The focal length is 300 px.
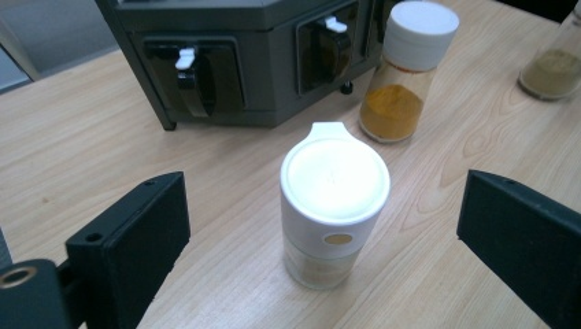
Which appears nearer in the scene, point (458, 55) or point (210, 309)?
point (210, 309)

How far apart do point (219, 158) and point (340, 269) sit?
0.712 feet

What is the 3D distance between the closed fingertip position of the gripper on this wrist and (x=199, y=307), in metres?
0.22

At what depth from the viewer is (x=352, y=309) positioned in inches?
10.74

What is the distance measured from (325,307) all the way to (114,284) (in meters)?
0.25

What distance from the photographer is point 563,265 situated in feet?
0.22

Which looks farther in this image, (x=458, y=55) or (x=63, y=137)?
(x=458, y=55)

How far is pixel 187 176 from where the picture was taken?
1.202 ft

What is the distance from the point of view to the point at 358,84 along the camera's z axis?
19.24 inches

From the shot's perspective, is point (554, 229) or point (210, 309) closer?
point (554, 229)

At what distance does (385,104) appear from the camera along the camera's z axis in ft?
1.18

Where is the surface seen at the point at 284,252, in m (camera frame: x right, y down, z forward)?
(-0.007, 0.090, 0.305)

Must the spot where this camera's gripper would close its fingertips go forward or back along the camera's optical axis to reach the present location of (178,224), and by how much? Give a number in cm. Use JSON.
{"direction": "back", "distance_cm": 2.6}

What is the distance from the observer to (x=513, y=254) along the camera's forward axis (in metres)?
0.08

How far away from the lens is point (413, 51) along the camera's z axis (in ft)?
0.98

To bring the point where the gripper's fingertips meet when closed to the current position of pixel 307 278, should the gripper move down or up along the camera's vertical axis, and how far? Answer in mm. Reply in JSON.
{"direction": "down", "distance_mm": 92}

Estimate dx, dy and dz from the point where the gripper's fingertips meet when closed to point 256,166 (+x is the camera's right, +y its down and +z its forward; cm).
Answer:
(-5.2, -0.6, 26.3)

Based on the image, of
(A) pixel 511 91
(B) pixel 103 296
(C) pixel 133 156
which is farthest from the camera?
(A) pixel 511 91

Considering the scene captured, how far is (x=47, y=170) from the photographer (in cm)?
36.7

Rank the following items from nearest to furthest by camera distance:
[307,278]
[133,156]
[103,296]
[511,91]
[103,296], [307,278], [133,156], [511,91]

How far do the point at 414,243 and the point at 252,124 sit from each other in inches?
9.57

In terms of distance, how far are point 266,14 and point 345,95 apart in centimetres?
21.9

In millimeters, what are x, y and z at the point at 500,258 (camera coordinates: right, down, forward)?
(59, 26, 83)

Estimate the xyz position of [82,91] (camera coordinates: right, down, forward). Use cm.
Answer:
(-33.0, -11.8, 46.9)

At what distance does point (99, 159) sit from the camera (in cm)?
38.1

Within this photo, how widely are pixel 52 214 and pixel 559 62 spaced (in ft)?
2.23

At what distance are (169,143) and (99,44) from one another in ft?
5.98
